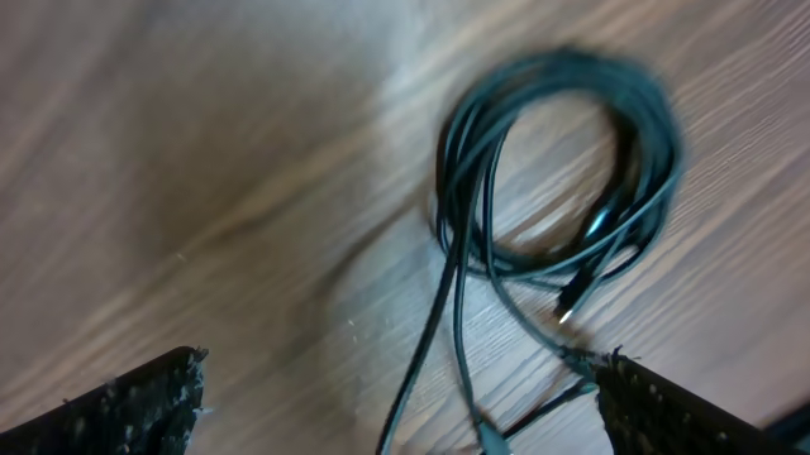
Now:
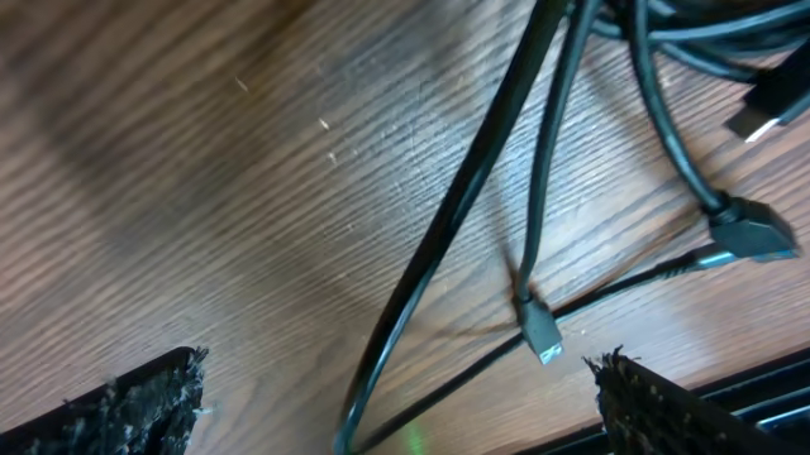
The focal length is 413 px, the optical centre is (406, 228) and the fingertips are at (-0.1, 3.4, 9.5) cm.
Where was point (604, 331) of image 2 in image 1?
[548, 448]
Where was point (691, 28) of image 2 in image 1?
[523, 272]
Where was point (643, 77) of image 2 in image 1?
[501, 297]
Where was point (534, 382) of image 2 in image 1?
out of view
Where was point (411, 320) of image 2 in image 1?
[406, 444]
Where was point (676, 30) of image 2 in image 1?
[514, 274]
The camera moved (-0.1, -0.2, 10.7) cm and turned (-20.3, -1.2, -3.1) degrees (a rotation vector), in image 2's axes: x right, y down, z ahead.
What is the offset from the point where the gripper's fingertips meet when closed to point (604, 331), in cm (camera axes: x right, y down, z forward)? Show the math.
In image 1: (548, 448)
Lens distortion: small
With the camera's turn undone = (548, 448) rotated by (20.3, 1.2, 3.1) degrees = (534, 292)
Disparity in x = 534 - 604 = -70 px
Pixels from centre = 534 - 406 = 128 px
Depth = (focal length × move right - pixels from centre × move ahead) / disparity = (413 × (-0.1) - 128 × 10.7) / (-70) = (-41.3 - 1369.6) / (-70) = -1410.9 / (-70) = 20.2 cm
Right of the camera = (x - centre x) × depth / focal length = (604 - 406) × 20.2 / 413 = 9.7 cm
Down from the camera = (y - centre y) × depth / focal length = (331 - 228) × 20.2 / 413 = 5.0 cm
From the fingertips = (right, down, depth) - fingertips = (9.7, 5.0, 20.2) - (-0.1, 3.4, 9.5) = (9.8, 1.6, 10.7) cm
Would the fingertips close on that exact spot? no
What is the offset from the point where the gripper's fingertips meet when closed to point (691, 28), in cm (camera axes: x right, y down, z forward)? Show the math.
In image 1: (523, 272)
Lens distortion: small
With the camera's turn undone = (523, 272) rotated by (20.3, 1.2, 3.1) degrees = (537, 130)
Disparity in x = 537 - 691 = -154 px
Pixels from centre = 537 - 406 = 131 px
Depth = (focal length × move right - pixels from centre × move ahead) / disparity = (413 × (-0.1) - 131 × 10.7) / (-154) = (-41.3 - 1401.7) / (-154) = -1443 / (-154) = 9.4 cm
Right of the camera = (x - centre x) × depth / focal length = (691 - 406) × 9.4 / 413 = 6.5 cm
Down from the camera = (y - centre y) × depth / focal length = (28 - 228) × 9.4 / 413 = -4.6 cm
From the fingertips = (right, down, depth) - fingertips = (6.5, -4.6, 9.4) - (-0.1, 3.4, 9.5) = (6.6, -8.0, -0.1) cm
Would the fingertips close on that exact spot? no
